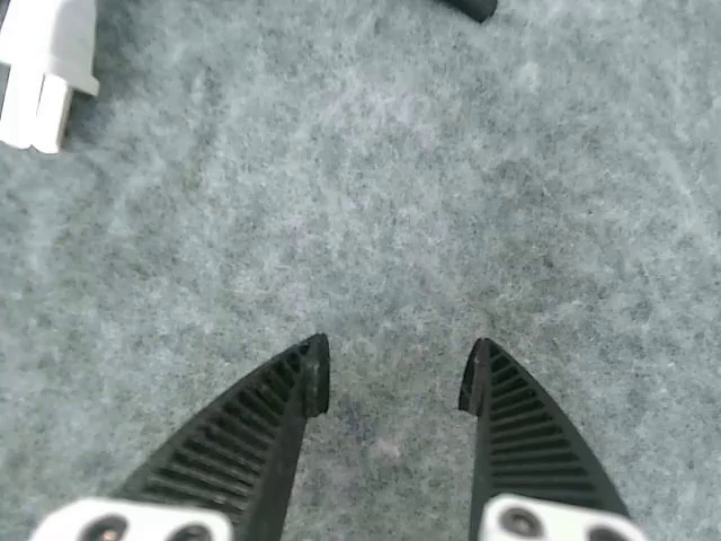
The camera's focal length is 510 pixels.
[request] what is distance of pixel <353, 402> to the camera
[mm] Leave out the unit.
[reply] 130
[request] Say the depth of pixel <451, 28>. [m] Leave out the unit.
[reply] 0.139
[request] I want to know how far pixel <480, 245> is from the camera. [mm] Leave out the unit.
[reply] 139
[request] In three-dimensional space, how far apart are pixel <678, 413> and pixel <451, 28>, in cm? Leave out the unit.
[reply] 12.9
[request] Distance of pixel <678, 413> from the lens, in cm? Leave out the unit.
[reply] 15.2
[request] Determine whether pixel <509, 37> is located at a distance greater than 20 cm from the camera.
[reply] No
